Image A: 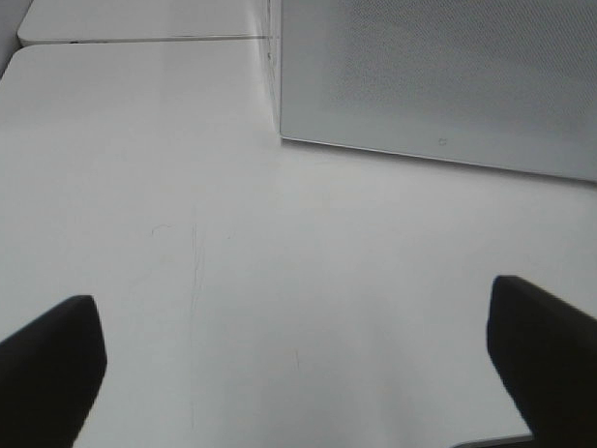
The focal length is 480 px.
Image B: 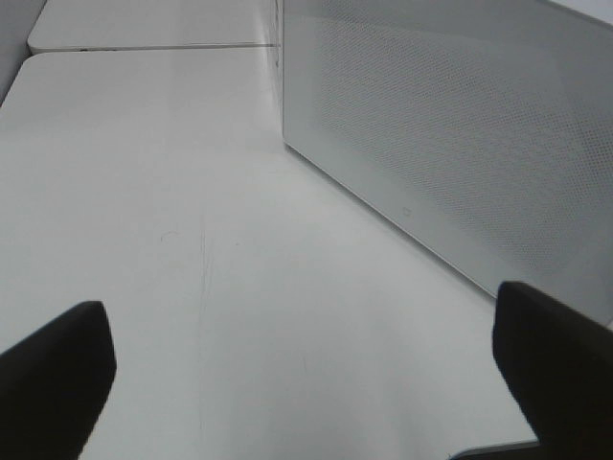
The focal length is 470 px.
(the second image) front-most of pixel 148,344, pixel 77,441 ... pixel 77,441
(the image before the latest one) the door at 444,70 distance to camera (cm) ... 44.1
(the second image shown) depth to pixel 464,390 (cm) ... 37.4
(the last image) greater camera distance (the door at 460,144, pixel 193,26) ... pixel 193,26
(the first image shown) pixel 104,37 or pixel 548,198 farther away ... pixel 104,37
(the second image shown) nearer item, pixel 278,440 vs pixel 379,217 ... pixel 278,440
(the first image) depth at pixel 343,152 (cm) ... 54.7
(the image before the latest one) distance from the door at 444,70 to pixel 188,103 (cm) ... 31.6
